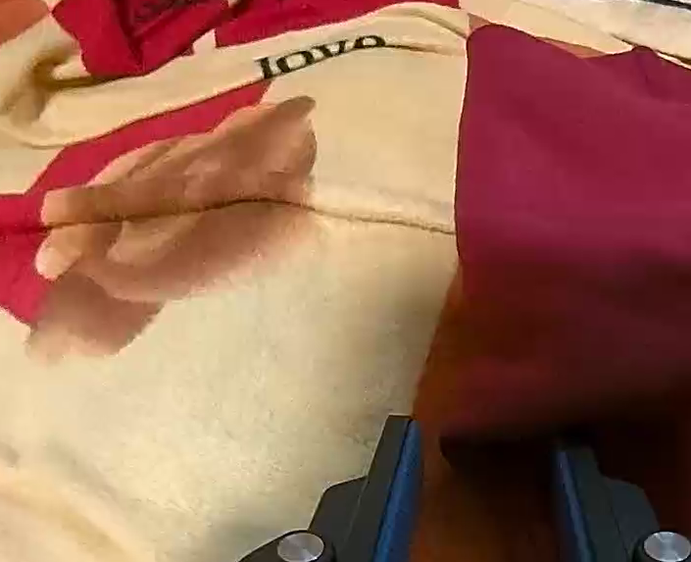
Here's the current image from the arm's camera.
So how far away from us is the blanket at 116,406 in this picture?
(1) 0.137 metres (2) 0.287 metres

(1)

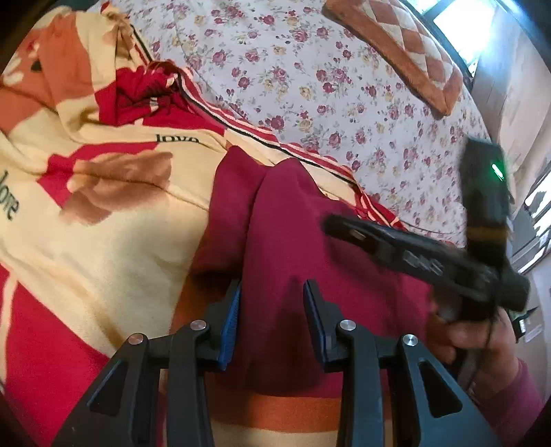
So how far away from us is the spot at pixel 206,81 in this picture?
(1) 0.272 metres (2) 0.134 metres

(1)

